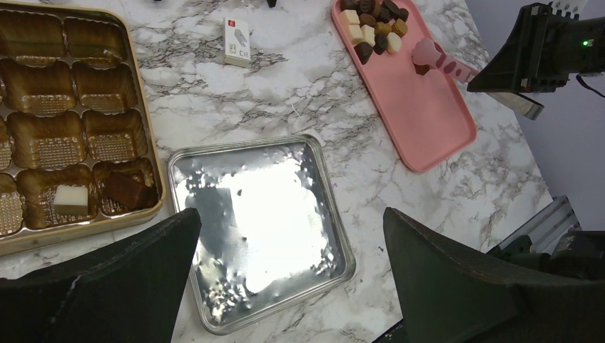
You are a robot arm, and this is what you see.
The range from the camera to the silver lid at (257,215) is 34.0 centimeters.
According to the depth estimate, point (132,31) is 32.7 centimeters from the camera.
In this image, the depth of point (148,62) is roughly 32.7 centimeters.
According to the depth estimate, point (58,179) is 23.6 centimeters from the camera.
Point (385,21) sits 52.7 centimeters from the camera.
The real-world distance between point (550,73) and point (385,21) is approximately 26.4 centimeters.
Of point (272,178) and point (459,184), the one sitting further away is point (459,184).
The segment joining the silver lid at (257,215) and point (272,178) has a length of 4.7 centimeters.
